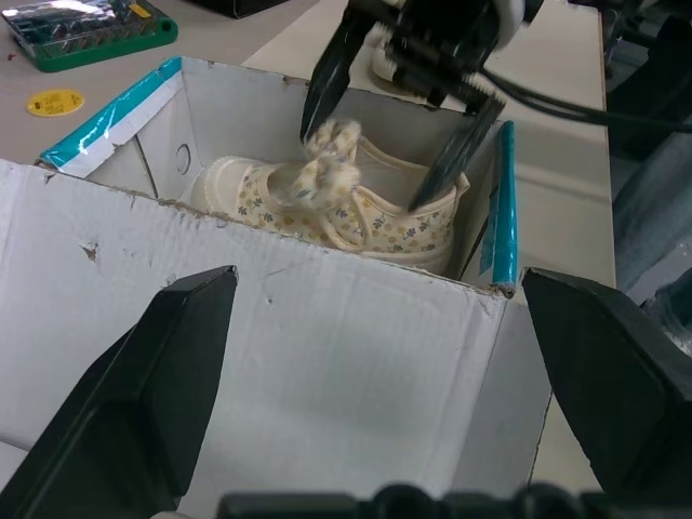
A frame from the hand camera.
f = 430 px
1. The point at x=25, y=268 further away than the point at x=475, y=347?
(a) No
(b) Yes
(b) Yes
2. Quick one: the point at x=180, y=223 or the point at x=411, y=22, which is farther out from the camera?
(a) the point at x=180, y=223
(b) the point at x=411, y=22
(b) the point at x=411, y=22
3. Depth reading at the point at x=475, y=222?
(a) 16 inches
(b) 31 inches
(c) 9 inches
(c) 9 inches
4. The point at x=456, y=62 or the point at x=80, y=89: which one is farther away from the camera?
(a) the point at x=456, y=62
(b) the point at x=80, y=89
(b) the point at x=80, y=89
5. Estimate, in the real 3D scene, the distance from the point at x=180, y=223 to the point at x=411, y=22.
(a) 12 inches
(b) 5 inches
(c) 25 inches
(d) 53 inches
(b) 5 inches
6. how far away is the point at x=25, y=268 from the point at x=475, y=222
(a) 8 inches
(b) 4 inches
(a) 8 inches
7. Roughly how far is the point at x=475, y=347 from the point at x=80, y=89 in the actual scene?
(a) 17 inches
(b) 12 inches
(a) 17 inches
